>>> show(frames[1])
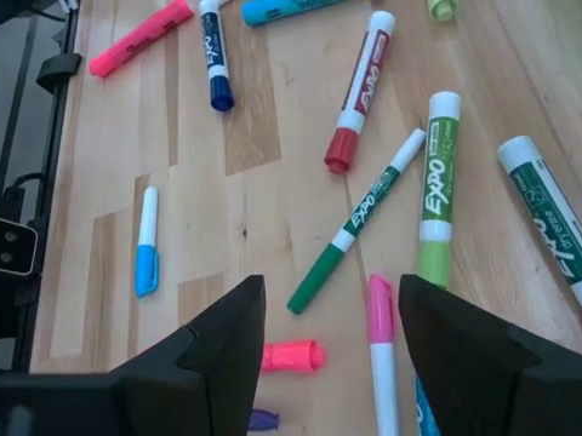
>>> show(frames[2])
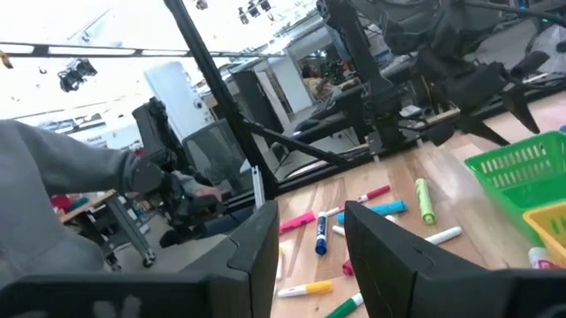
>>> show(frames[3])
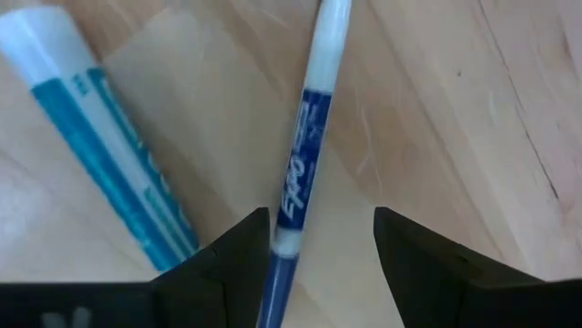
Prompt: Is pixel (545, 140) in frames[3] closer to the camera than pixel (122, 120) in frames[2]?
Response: Yep

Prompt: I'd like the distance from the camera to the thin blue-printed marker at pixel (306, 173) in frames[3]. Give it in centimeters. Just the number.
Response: 10.2

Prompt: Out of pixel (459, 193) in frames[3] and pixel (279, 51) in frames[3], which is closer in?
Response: pixel (279, 51) in frames[3]

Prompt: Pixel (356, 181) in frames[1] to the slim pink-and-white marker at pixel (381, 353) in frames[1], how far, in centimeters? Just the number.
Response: 10.6

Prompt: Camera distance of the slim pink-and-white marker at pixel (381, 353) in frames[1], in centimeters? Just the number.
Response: 20.3

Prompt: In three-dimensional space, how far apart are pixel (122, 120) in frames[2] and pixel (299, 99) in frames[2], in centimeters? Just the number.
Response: 263.4

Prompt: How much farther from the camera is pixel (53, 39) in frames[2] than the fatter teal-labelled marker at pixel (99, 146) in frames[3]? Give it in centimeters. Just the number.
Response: 321.3

